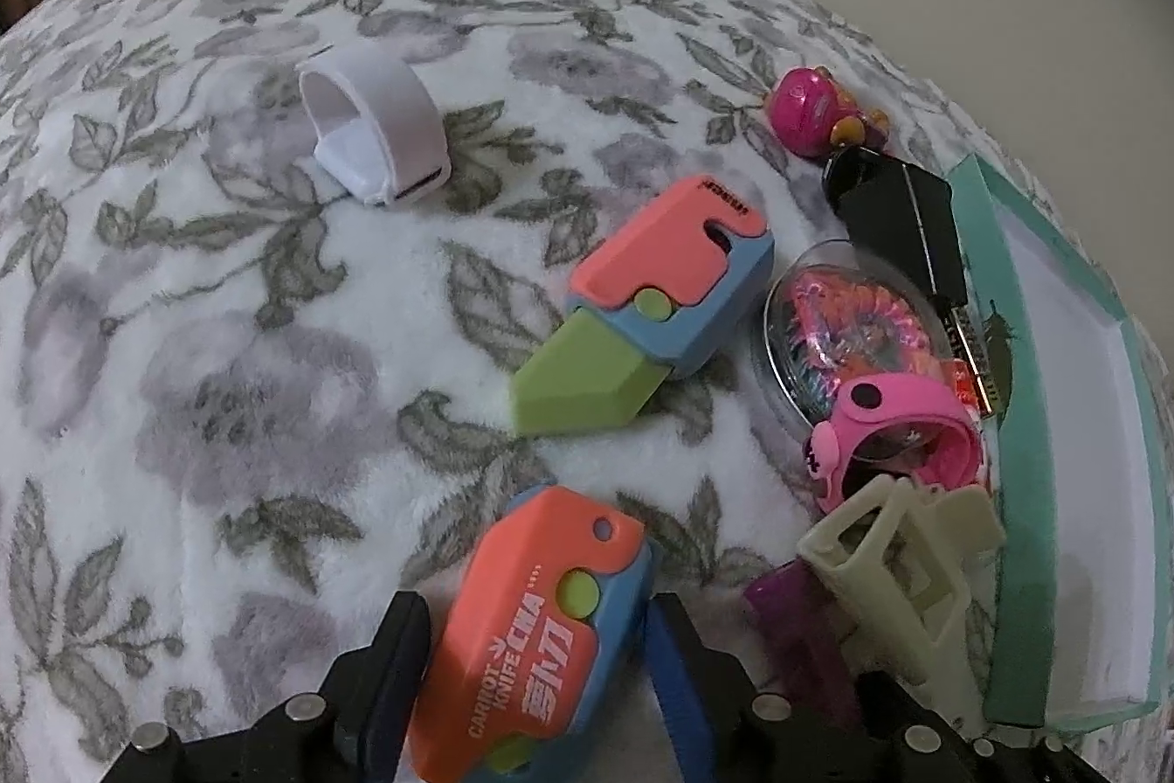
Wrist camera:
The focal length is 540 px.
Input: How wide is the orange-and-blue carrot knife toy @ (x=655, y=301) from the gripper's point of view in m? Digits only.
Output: 0.040
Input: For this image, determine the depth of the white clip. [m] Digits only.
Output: 0.114
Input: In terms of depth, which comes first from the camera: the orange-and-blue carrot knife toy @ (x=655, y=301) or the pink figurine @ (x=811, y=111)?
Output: orange-and-blue carrot knife toy
